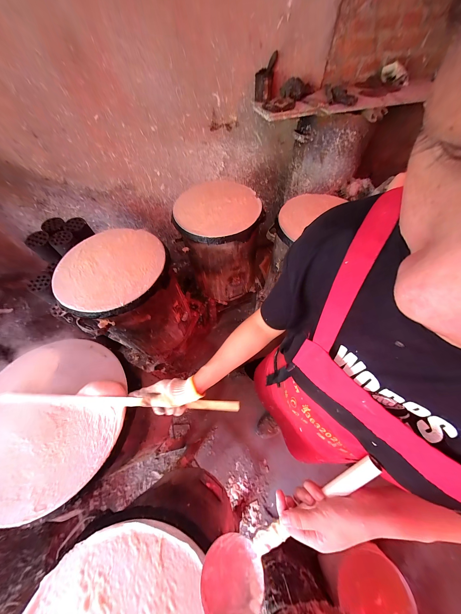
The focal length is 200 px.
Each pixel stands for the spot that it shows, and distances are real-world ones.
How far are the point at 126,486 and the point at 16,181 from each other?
176.3 centimetres

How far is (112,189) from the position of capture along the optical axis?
1.236 metres

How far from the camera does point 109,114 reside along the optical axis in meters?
0.924

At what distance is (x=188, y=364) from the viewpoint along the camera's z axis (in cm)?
150.5

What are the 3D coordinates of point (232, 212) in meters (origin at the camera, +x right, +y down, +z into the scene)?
(0.010, -0.407, 0.863)

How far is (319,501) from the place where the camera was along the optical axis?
0.907 feet

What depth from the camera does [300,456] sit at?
0.697 metres

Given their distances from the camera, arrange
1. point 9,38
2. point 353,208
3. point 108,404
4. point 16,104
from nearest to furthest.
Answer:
point 353,208, point 108,404, point 9,38, point 16,104

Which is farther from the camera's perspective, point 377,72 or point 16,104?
point 377,72

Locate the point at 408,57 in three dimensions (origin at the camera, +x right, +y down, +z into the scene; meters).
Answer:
(1.032, -1.449, 1.167)

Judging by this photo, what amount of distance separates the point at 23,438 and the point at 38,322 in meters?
1.488

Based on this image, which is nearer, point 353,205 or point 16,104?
point 353,205

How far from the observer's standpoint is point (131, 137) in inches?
40.07

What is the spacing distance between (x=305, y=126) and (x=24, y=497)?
167.2 centimetres

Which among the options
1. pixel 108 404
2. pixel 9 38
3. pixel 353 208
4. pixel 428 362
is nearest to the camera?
pixel 428 362

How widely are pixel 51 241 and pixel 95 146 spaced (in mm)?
535

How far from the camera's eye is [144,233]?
806 millimetres

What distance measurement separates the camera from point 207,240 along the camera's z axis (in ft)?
2.669

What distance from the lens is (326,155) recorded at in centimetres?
106.6

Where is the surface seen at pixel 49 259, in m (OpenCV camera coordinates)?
(-0.868, -0.231, 0.967)

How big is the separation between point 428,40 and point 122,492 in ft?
10.095

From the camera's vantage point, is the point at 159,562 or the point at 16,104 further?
the point at 16,104

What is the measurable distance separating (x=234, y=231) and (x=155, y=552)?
0.894 metres
